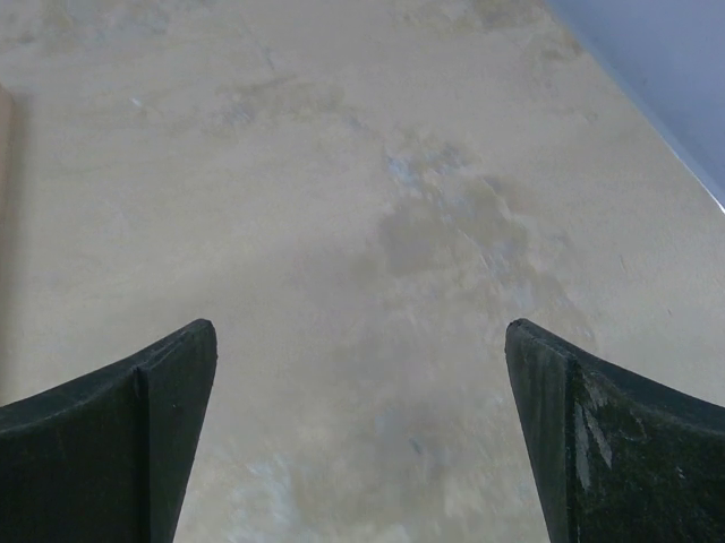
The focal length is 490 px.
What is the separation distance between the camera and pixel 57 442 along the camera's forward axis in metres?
0.07

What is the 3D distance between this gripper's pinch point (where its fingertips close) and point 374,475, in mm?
87

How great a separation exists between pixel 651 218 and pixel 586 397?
20.6 centimetres

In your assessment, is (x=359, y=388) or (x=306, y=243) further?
(x=306, y=243)

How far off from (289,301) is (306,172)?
0.08 metres

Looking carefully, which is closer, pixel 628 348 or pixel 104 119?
pixel 628 348

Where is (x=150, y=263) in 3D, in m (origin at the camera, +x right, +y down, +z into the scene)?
(-0.108, -0.004, 0.250)

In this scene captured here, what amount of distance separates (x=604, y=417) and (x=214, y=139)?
0.846ft

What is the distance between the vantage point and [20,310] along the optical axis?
0.24 m

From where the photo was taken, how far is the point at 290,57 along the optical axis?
317 mm

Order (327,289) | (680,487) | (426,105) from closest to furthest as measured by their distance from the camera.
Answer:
(680,487)
(327,289)
(426,105)

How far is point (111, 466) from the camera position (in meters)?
0.09

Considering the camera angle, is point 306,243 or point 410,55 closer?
point 306,243

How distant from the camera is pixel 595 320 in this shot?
0.768 ft

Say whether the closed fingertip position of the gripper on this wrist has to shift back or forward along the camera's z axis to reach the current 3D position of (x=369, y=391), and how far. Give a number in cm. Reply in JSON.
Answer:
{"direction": "forward", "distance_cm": 7.0}

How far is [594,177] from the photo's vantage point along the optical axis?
27.3 cm

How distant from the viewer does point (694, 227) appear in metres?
0.26

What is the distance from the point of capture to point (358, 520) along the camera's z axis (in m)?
0.20

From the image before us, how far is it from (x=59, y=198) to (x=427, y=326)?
210mm

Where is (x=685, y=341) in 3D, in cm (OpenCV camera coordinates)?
(15.3, 3.3, 22.9)

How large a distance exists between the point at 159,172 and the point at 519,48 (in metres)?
0.24

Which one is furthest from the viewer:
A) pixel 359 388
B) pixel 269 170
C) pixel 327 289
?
pixel 269 170

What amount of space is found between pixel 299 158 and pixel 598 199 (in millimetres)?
166

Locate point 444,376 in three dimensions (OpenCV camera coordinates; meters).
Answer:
(0.037, 0.048, 0.223)

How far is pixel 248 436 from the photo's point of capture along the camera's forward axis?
0.21 meters

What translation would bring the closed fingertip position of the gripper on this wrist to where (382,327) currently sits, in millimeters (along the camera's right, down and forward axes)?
(10, 9, 84)

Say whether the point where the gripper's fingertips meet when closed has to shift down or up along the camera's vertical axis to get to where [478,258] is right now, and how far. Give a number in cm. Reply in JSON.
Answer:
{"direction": "up", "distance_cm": 2.4}
